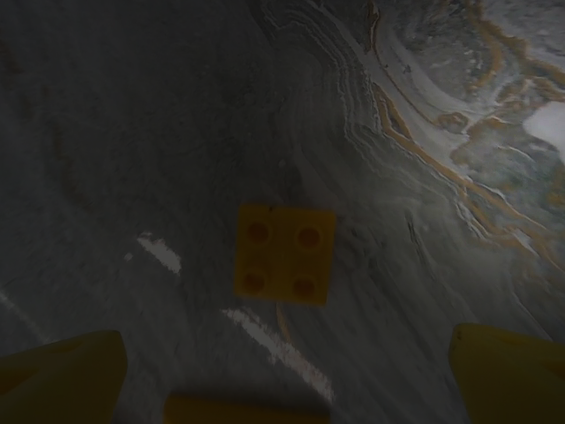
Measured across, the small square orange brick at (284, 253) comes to thirty-one millimetres.
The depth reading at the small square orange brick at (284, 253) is one hundred eleven millimetres.
